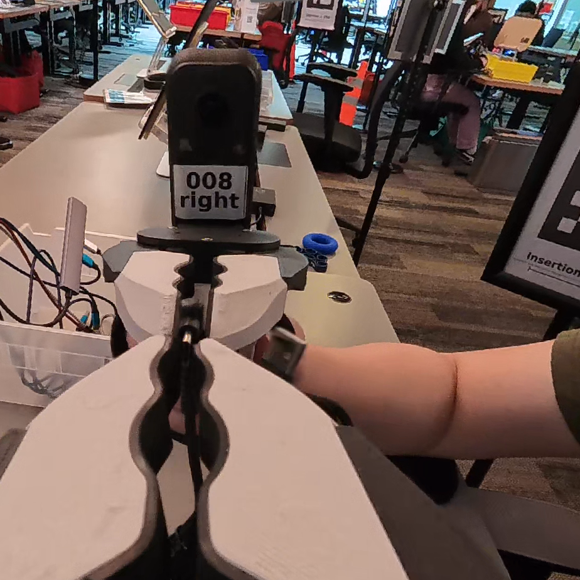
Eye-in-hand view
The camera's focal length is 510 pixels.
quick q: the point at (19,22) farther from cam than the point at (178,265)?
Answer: yes
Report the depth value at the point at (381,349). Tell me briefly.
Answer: The point at (381,349) sits about 48 cm away.
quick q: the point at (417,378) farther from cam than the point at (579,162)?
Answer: no
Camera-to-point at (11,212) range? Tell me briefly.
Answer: About 89 cm.
